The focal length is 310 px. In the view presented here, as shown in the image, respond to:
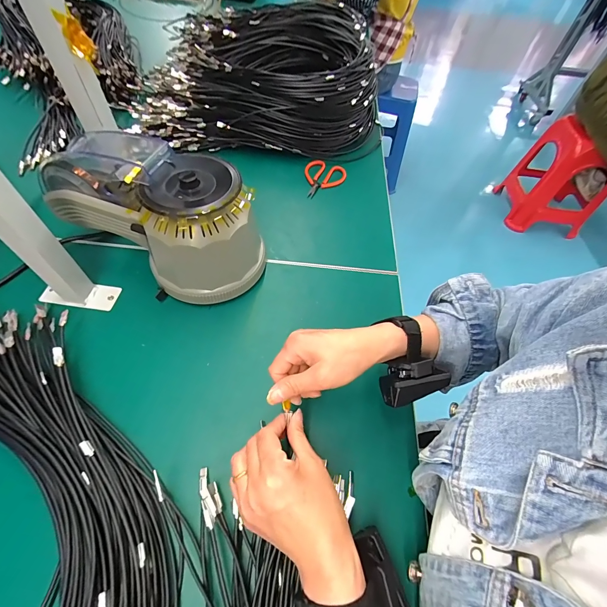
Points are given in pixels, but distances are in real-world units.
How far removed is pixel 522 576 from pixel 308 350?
203 millimetres

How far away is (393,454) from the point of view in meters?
0.34

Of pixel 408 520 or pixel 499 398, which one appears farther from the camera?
pixel 408 520

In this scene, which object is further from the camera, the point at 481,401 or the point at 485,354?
the point at 485,354

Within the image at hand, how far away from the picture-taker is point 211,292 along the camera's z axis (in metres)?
0.41

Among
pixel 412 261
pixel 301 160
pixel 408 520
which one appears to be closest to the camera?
pixel 408 520

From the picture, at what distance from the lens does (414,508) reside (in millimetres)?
320

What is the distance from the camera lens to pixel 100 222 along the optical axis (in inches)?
16.36

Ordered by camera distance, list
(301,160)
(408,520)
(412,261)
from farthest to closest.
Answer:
1. (412,261)
2. (301,160)
3. (408,520)

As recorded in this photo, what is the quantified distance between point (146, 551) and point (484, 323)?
0.40 metres

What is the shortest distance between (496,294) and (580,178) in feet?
5.99

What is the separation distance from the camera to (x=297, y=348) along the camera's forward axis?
288mm

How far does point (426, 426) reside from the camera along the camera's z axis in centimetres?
46.5

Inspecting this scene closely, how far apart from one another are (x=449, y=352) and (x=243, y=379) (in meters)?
0.25

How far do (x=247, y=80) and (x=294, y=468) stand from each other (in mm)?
685

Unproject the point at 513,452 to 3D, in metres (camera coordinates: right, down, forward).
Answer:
(0.141, 0.100, 0.203)

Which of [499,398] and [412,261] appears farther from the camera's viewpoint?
[412,261]

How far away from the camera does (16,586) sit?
0.31 metres

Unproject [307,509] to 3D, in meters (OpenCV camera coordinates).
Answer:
(0.003, 0.154, 0.228)

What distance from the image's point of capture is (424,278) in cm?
195.2

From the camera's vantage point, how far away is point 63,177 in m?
0.40

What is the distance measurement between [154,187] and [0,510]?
396 millimetres

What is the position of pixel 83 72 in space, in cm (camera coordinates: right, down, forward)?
(-25.7, -27.1, 36.2)
